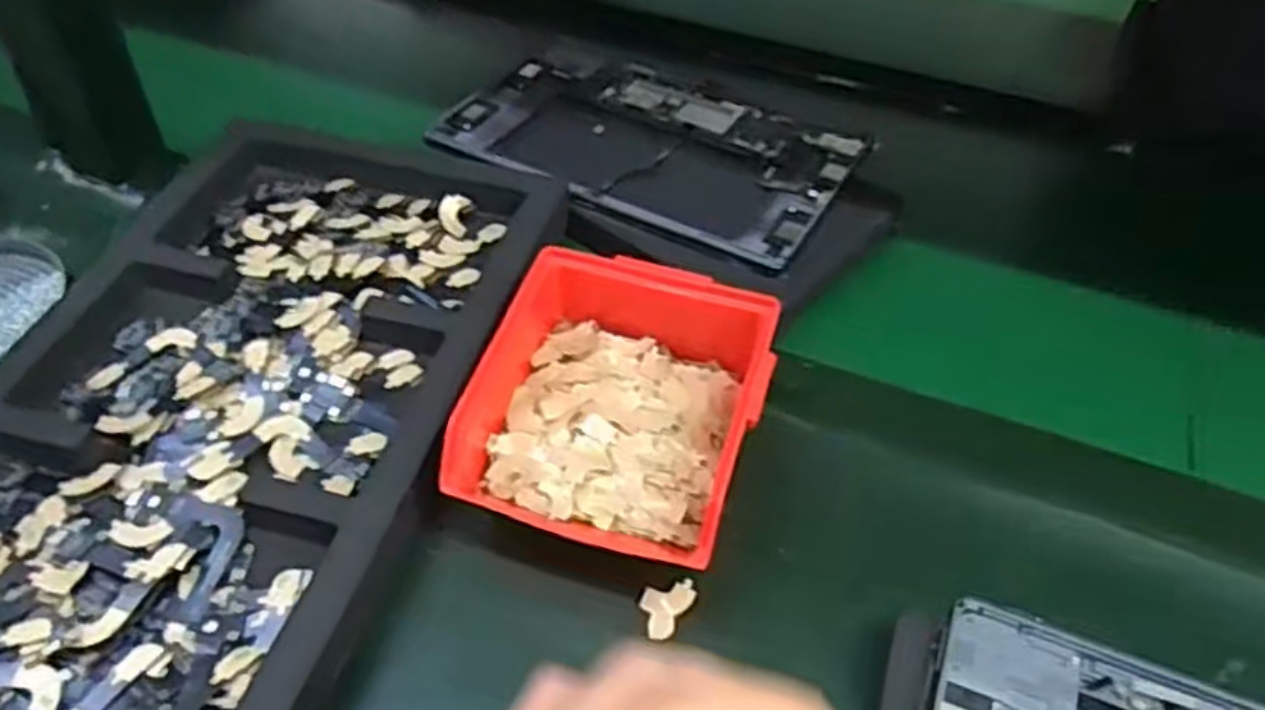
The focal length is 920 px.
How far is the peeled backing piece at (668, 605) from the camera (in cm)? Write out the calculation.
Edges: (691, 579), (649, 638)
True size ≈ 3.2 cm
Apparent size = sqrt((691 - 649)^2 + (638 - 579)^2) = 72 px
Distance from the camera = focal length * true size / apparent size = 920 * 3.2 / 72 = 40.9 cm
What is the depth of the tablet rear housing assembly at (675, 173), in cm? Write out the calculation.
Edges: (465, 97), (825, 213)
True size ≈ 24.9 cm
Apparent size = sqrt((825 - 465)^2 + (213 - 97)^2) = 378 px
Distance from the camera = focal length * true size / apparent size = 920 * 24.9 / 378 = 60.6 cm
